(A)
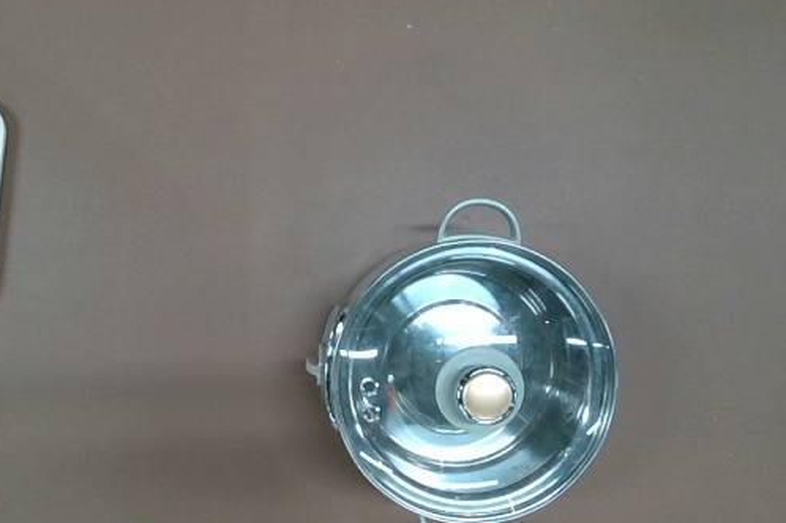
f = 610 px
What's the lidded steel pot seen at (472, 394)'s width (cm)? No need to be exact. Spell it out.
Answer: Twenty-four centimetres.
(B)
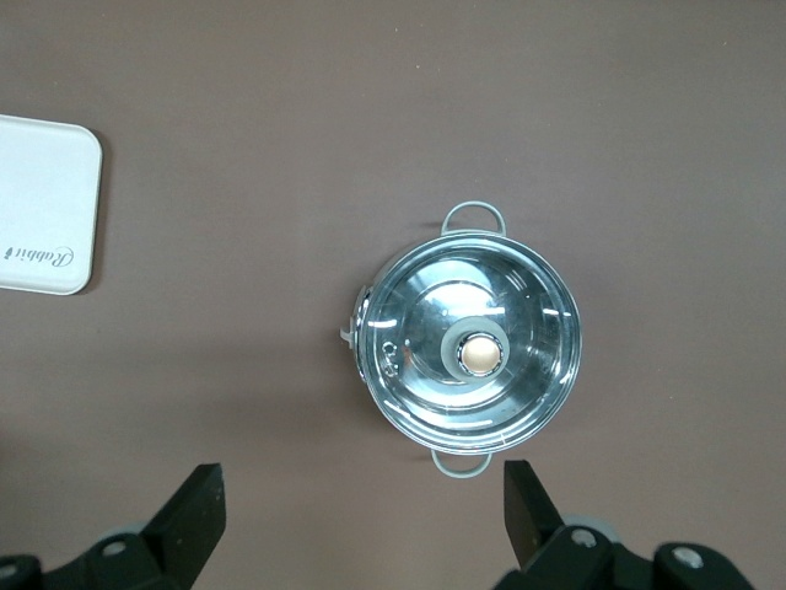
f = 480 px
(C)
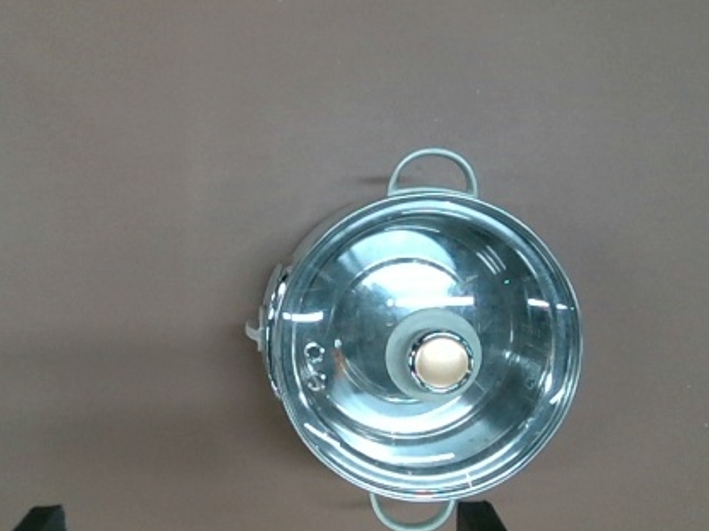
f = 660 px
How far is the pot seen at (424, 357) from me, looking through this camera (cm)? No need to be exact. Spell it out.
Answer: Forty-seven centimetres.
